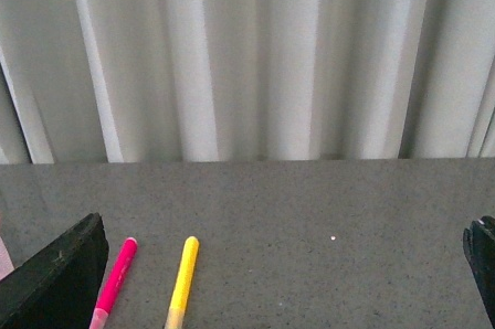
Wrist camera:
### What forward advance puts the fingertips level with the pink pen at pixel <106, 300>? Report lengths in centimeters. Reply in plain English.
21.1 centimetres from the fingertips.

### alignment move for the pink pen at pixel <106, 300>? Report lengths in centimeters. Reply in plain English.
The move is 14.3 centimetres left and 29.0 centimetres down.

